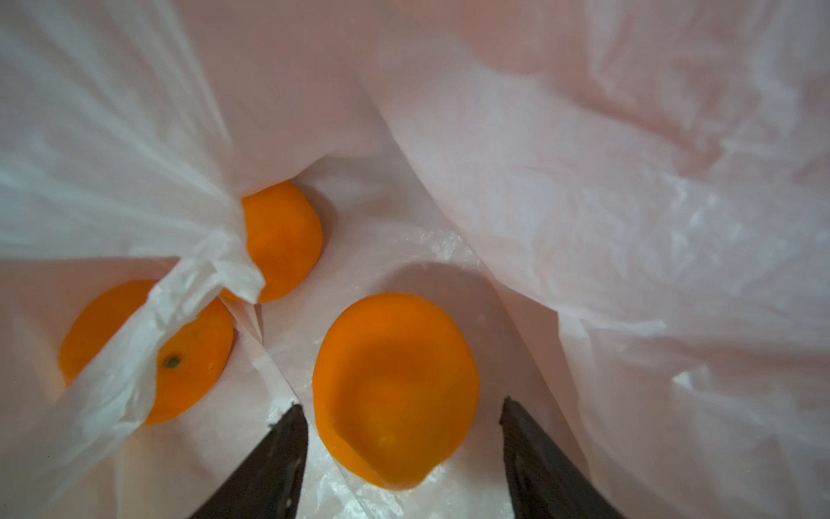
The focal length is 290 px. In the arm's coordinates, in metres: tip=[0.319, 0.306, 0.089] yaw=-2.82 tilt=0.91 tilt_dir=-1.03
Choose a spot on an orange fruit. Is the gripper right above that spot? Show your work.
Orange fruit: at (283, 225)
Spot straight below the gripper: (437, 405)
Error right in the picture ≈ -0.077 m
Error up in the picture ≈ 0.088 m
Picture right, in the arm's axes = (cos(yaw), sin(yaw)) = (cos(-2.82), sin(-2.82)) = (-0.949, -0.316)
Picture up, in the arm's axes = (-sin(yaw), cos(yaw)) = (0.316, -0.949)
Move = error right × picture right + error up × picture up = -0.077 × (-0.949, -0.316) + 0.088 × (0.316, -0.949) = (0.101, -0.059) m
Target = tip + move = (0.319, 0.306) + (0.101, -0.059) = (0.420, 0.247) m
Distance to move = √(0.101² + (-0.059)²) = 0.117 m
Lined up (within 0.02 m)? 0.117 ≥ 0.02, so no
